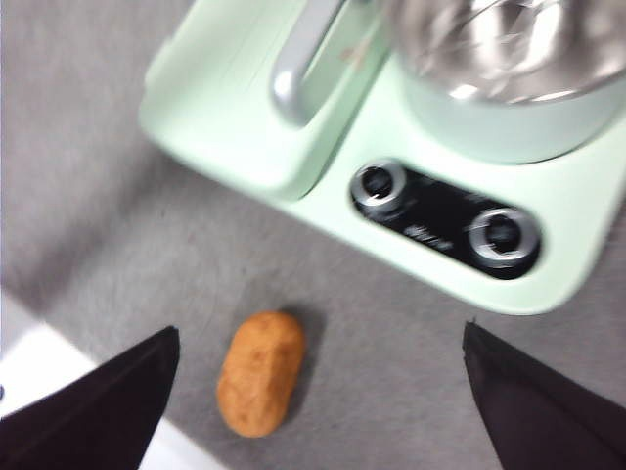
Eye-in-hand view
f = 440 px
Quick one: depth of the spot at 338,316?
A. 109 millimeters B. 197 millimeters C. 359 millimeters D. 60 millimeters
C
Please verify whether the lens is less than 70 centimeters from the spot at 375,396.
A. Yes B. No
A
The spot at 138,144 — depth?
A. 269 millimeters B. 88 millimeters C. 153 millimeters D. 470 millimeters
D
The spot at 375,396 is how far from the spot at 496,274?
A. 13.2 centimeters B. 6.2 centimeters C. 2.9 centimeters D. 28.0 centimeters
A
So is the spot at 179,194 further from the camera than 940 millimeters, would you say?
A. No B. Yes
A
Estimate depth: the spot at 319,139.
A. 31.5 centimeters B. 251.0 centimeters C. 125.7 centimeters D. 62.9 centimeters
A
